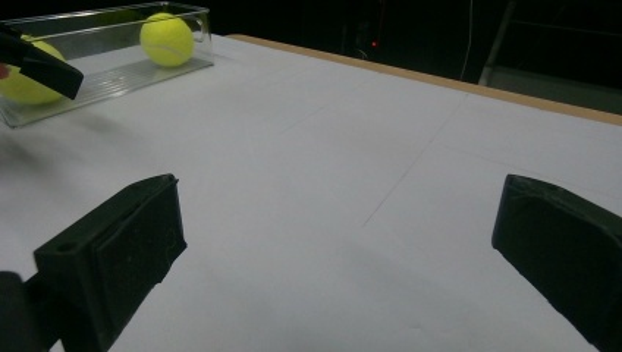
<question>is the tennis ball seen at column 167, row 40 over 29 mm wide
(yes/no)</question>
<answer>Yes.</answer>
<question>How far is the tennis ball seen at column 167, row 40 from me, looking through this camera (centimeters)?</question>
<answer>38.2</answer>
